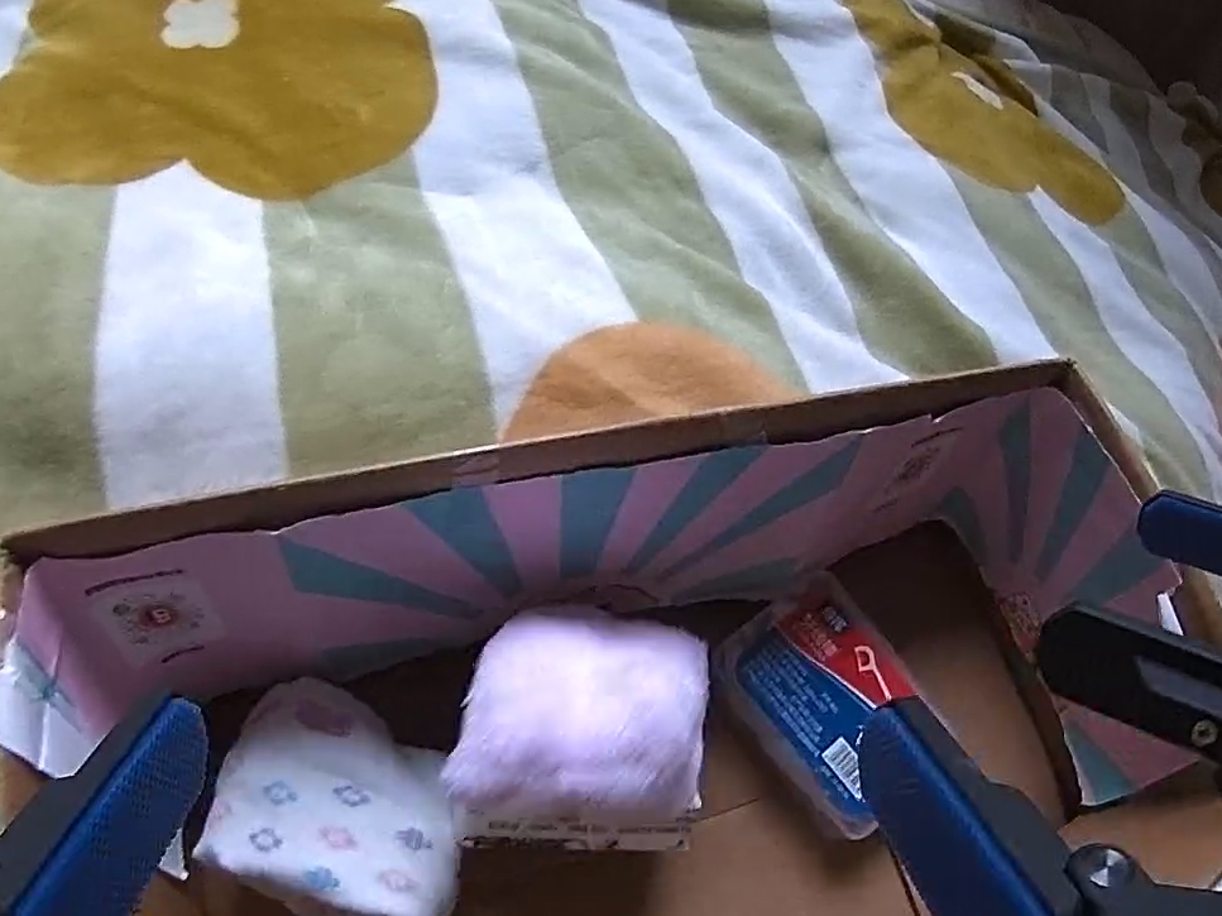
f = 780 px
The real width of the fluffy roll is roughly 6.1 cm.
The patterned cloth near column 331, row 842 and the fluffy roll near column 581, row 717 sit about 7.1 cm from each other.
